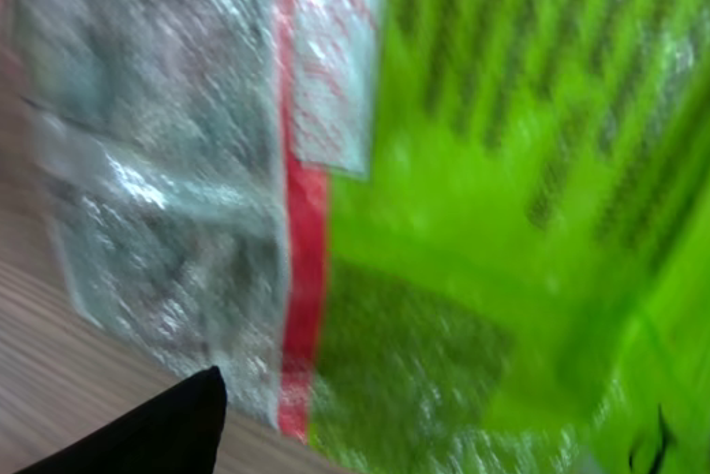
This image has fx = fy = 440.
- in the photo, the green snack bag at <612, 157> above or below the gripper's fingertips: above
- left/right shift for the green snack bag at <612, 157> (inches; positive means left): -1.4
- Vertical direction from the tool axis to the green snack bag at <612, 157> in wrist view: up
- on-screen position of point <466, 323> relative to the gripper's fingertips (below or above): above
